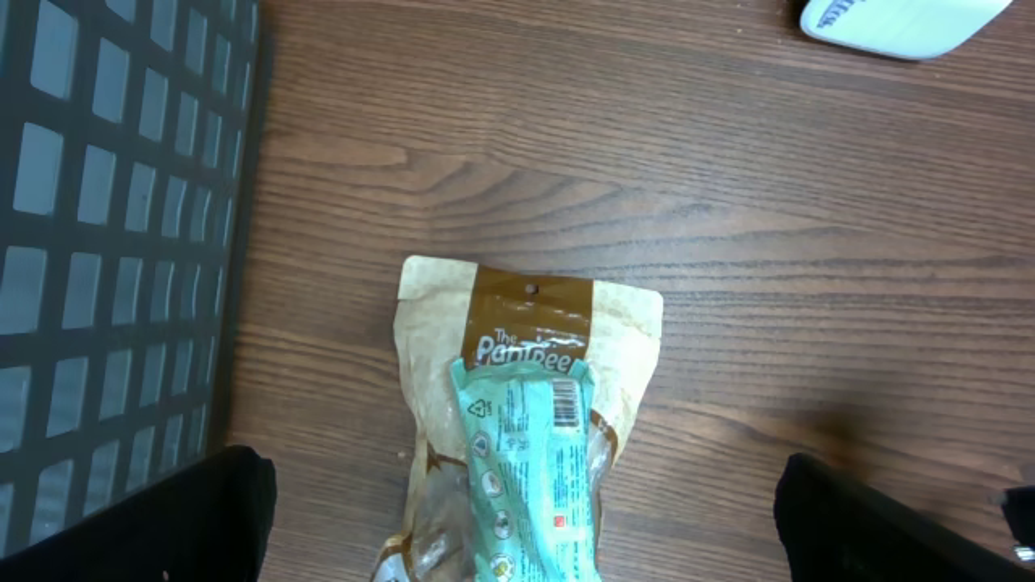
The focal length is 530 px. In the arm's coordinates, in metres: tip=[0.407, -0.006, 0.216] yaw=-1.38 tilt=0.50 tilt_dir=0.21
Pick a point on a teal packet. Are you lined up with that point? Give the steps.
Teal packet: pixel (534, 469)
Going straight down, the gripper lands at: (519, 370)
Error right in the picture ≈ 0.008 m
Error up in the picture ≈ -0.048 m
Picture right, in the arm's axes = (cos(yaw), sin(yaw)) = (cos(-1.38), sin(-1.38)) = (0.190, -0.982)
Picture up, in the arm's axes = (-sin(yaw), cos(yaw)) = (0.982, 0.190)
Move = error right × picture right + error up × picture up = 0.008 × (0.190, -0.982) + (-0.048) × (0.982, 0.190) = (-0.046, -0.017) m
New position = tip + move = (0.407, -0.006) + (-0.046, -0.017) = (0.361, -0.023) m
Length of the move = √((-0.046)² + (-0.017)²) = 0.049 m
Lined up (within 0.02 m)? 0.049 ≥ 0.02, so no
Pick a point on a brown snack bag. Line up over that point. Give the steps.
Brown snack bag: pixel (534, 324)
Going straight down, the gripper lands at: (519, 370)
Error right in the picture ≈ 0.008 m
Error up in the picture ≈ 0.024 m
Picture right, in the arm's axes = (cos(yaw), sin(yaw)) = (cos(-1.38), sin(-1.38)) = (0.190, -0.982)
Picture up, in the arm's axes = (-sin(yaw), cos(yaw)) = (0.982, 0.190)
Move = error right × picture right + error up × picture up = 0.008 × (0.190, -0.982) + 0.024 × (0.982, 0.190) = (0.025, -0.003) m
New position = tip + move = (0.407, -0.006) + (0.025, -0.003) = (0.432, -0.009) m
Length of the move = √(0.025² + (-0.003)²) = 0.025 m
Already lined up (within 0.02 m)? 0.025 ≥ 0.02, so no
